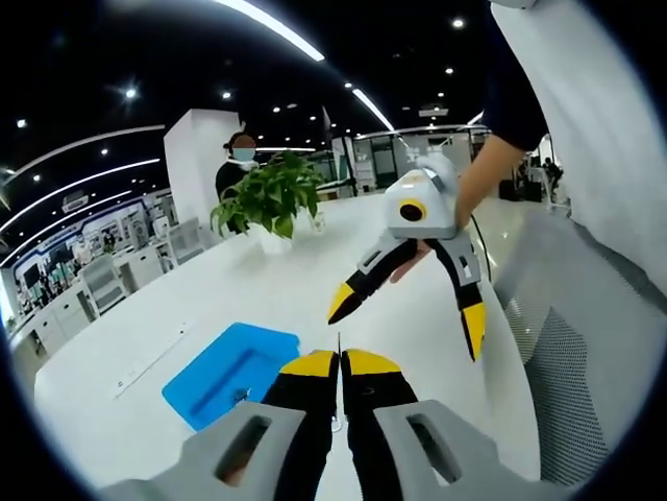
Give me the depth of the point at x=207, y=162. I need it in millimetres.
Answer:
2708
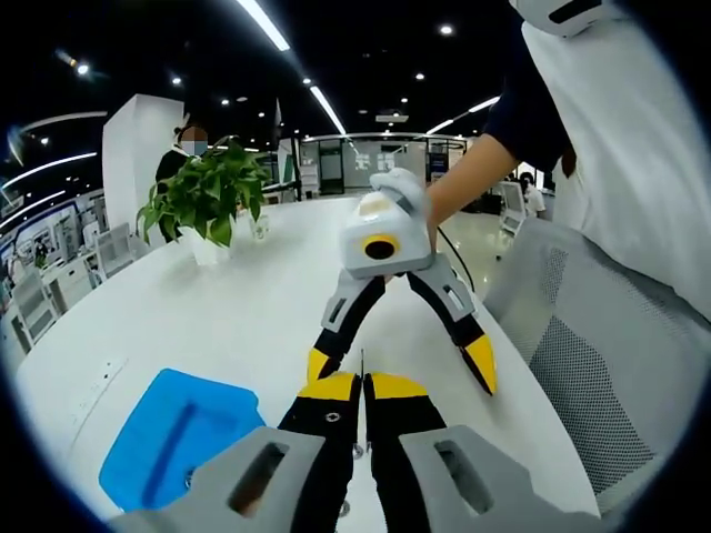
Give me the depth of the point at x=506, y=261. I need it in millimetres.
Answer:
332
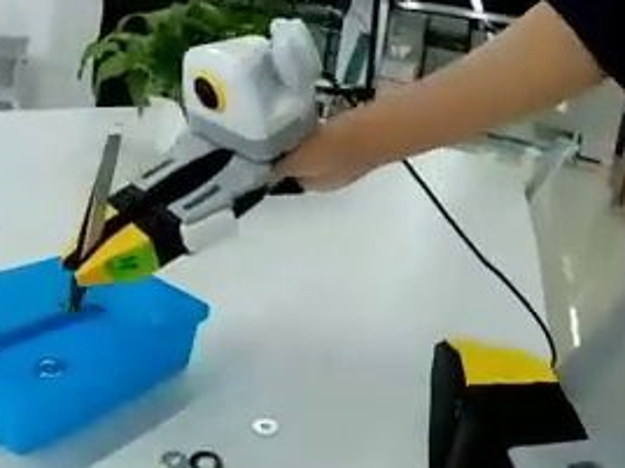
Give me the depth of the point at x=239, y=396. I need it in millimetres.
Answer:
336
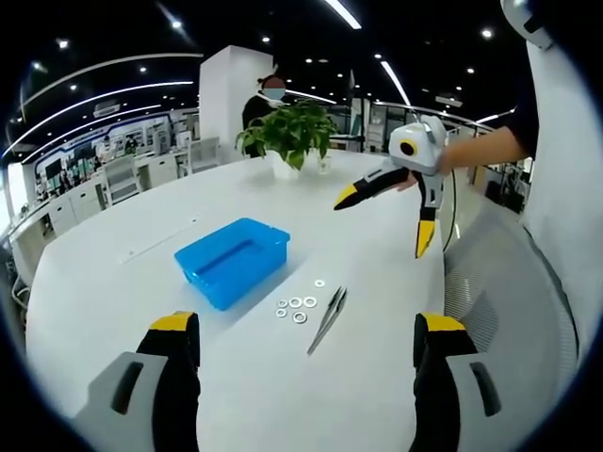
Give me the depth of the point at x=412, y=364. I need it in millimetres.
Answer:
172
